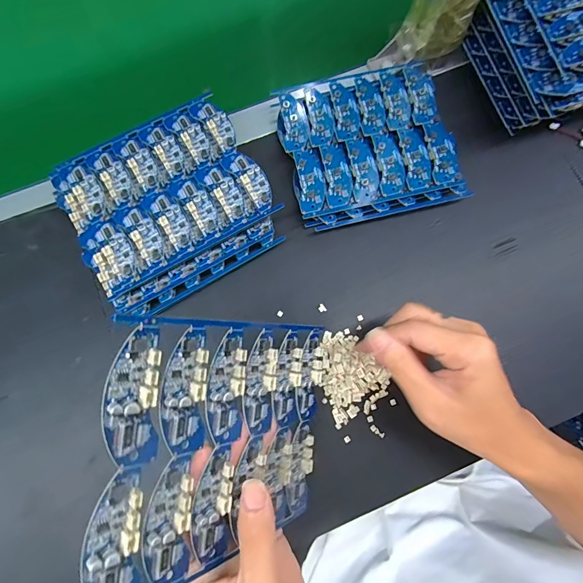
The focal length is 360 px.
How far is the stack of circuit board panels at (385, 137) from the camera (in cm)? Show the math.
Edge pixels: (292, 178), (455, 138)
Actual size ≈ 16.8 cm
Apparent size = √((455 − 292)² + (178 − 138)²) = 168 px
Depth = focal length × actual size ÷ apparent size = 360 × 16.8 ÷ 168 = 36.0 cm
